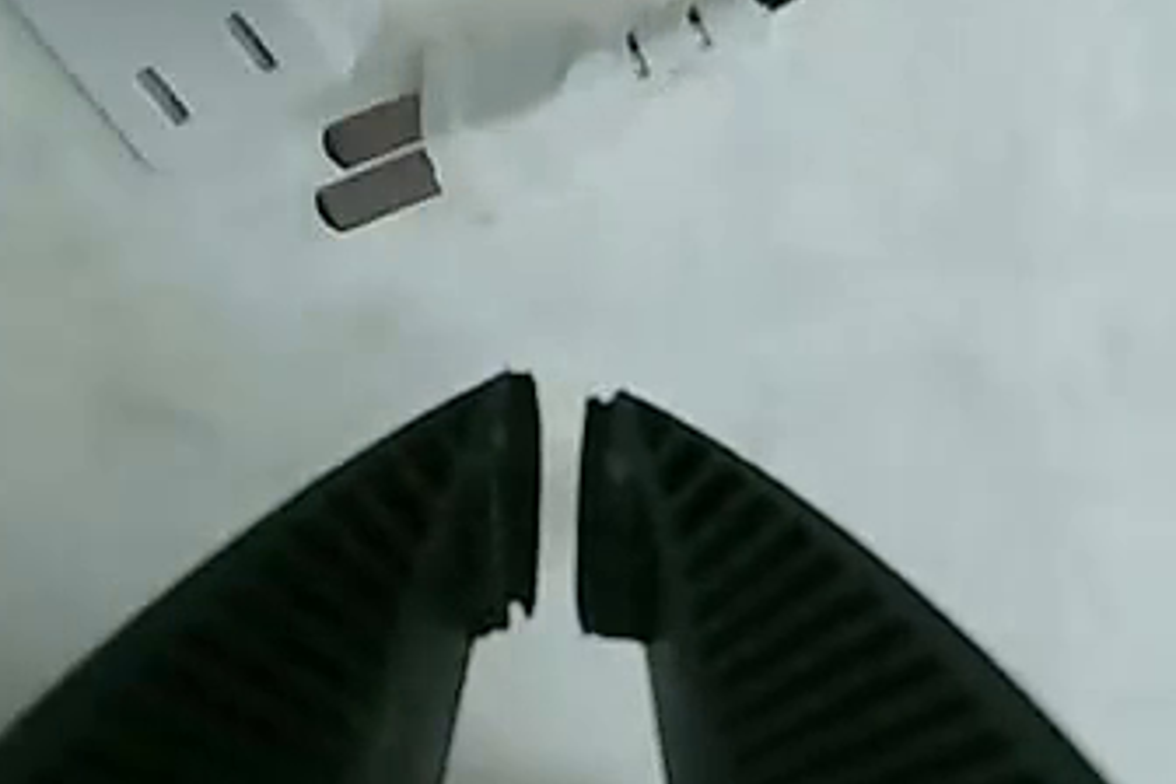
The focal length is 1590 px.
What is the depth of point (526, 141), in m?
0.194
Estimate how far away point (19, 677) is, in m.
0.250
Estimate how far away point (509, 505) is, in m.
0.130
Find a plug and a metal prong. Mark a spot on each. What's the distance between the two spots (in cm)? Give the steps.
Plug: at (502, 110), depth ≈ 19.2 cm
Metal prong: at (393, 187), depth ≈ 19.7 cm
Offset in the image plane ≈ 1.7 cm
Depth offset = 19.7 − 19.2 = 0.5 cm
Total distance = √(offset in the image plane² + depth offset²) = √(1.7² + 0.5²) = 1.8 cm
